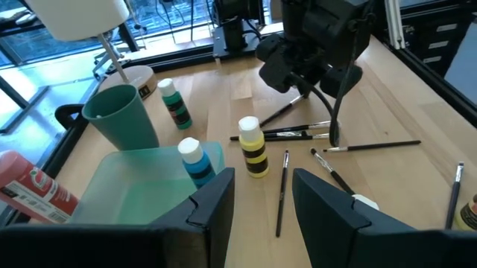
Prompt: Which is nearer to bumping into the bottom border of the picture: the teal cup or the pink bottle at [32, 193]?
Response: the pink bottle

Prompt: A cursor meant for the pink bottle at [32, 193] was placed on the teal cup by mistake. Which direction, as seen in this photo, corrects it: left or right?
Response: left

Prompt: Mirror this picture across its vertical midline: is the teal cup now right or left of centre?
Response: right

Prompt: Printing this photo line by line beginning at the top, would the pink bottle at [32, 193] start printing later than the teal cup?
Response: yes

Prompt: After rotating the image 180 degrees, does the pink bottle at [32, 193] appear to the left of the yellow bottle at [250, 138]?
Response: no

